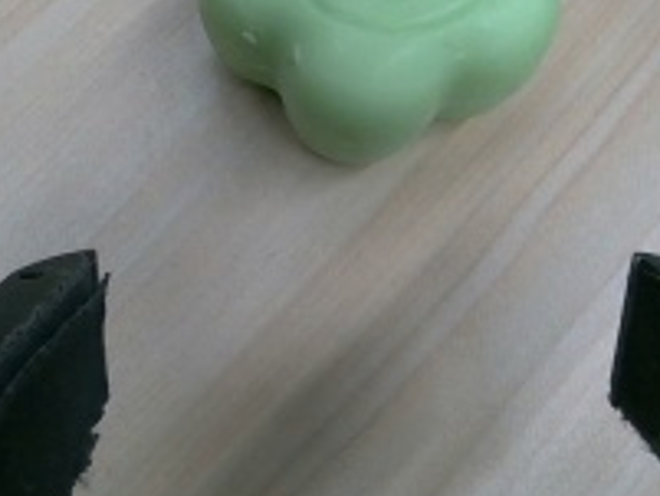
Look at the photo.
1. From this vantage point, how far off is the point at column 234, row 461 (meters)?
0.137 meters
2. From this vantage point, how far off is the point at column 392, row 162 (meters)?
0.151 meters
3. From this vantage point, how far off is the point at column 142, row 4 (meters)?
0.153 meters
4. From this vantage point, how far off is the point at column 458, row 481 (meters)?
0.140 meters
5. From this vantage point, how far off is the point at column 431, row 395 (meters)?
0.142 meters
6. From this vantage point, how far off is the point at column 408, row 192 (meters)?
0.150 meters
